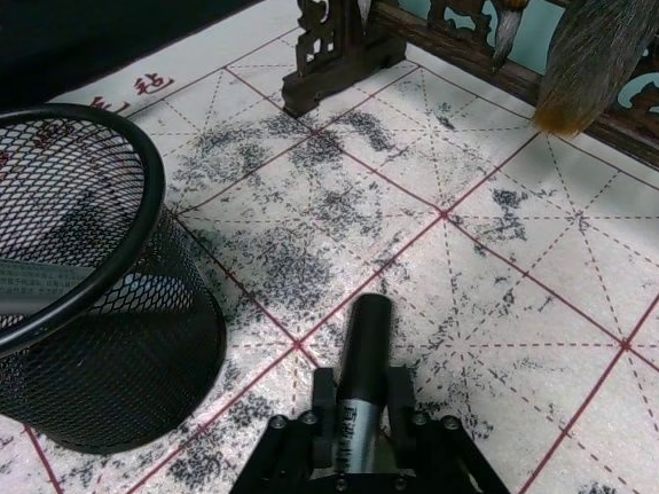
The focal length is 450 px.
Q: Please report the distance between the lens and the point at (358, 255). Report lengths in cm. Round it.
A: Roughly 22 centimetres
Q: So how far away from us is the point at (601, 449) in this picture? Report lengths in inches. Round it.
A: Roughly 7 inches
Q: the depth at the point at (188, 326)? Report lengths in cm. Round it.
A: Roughly 16 centimetres
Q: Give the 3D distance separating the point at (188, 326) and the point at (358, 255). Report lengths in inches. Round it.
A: Roughly 4 inches
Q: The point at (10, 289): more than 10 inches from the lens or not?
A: No
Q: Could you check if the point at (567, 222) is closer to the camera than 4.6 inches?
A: No
